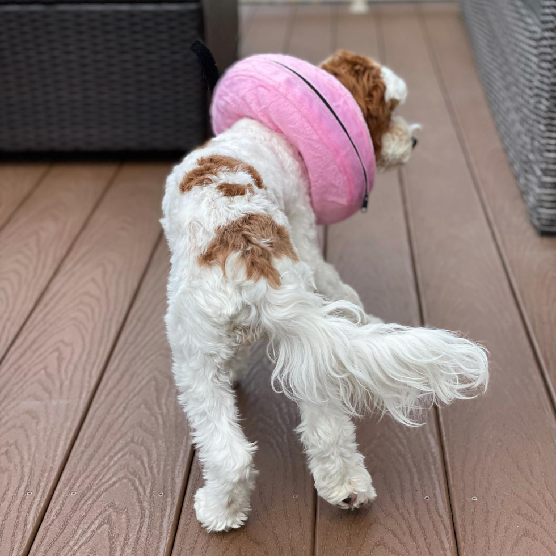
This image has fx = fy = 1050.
Which is the closer of the two, the point at [546, 46] or the pink neck pillow at [304, 126]?
=> pink neck pillow at [304, 126]
Find the distance between the black zipper at [341, 126] and the camera. [meters] Number only.
=> 1.22
Camera distance of the point at [302, 310] (meters)? Number only.
=> 1.04
Distance of the point at [300, 119] from the lens (meters)? Number only.
=> 1.21
What's the depth to the point at [15, 418] (meters)? Number only.
=> 1.29
Could you tell me how far apart the pink neck pillow at [304, 126] and the black zipper at [341, 126] really are (meters)? Number only.
=> 0.05
